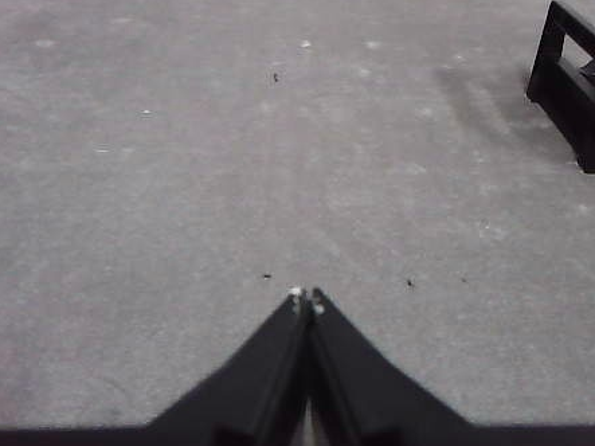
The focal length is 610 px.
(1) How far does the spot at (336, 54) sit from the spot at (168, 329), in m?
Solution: Approx. 0.351 m
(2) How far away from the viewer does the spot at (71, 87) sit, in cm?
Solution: Approx. 48.0 cm
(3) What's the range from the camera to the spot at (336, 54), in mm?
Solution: Approx. 555 mm
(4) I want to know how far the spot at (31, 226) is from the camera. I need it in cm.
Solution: Approx. 34.2 cm
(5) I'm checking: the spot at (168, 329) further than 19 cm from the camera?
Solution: Yes
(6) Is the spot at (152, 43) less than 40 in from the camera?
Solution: Yes
